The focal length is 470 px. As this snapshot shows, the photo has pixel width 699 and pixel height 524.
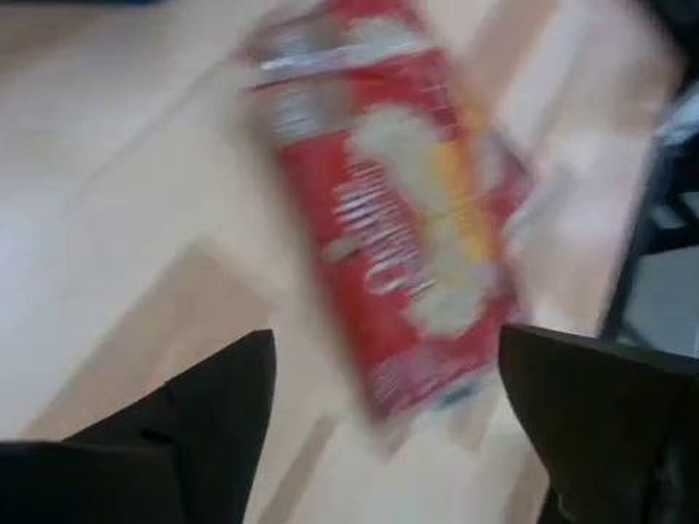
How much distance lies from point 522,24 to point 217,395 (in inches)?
15.37

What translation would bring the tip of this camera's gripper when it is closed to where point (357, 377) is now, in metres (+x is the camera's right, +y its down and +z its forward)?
(-0.005, 0.034, 0.110)

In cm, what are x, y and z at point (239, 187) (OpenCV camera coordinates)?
(-5.0, -3.4, 21.2)

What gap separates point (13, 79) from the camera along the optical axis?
0.175 metres

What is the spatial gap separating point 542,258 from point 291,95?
0.193m

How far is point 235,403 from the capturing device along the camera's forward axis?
0.083 metres

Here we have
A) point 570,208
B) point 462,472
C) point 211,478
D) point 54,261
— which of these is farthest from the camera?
point 570,208

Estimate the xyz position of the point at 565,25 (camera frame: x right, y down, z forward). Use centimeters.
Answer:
(18.5, -20.2, 40.4)

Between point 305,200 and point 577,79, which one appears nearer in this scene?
point 305,200

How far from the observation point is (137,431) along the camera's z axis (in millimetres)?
63

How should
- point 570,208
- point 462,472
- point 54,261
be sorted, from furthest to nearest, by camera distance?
point 570,208, point 462,472, point 54,261

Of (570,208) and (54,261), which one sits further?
(570,208)

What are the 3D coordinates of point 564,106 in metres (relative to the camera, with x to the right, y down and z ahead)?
(0.169, -0.122, 0.373)

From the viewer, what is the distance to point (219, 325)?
0.192 meters

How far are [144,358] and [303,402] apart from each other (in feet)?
0.223

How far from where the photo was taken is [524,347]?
0.297 ft

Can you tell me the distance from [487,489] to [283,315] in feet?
0.465

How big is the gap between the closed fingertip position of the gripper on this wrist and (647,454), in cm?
5.9

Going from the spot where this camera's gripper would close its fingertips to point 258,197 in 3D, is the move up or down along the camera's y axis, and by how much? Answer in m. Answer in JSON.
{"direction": "up", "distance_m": 0.050}

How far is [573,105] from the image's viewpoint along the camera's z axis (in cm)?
37.9

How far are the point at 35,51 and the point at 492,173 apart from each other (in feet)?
0.813

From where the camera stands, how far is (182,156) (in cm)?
20.2

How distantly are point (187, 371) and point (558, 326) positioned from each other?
27.5cm

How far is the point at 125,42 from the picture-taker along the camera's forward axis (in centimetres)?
20.1

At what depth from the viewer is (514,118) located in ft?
1.096

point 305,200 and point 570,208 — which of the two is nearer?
point 305,200

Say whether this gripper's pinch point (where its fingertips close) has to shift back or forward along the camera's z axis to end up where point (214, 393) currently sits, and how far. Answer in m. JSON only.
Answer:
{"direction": "back", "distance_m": 0.034}
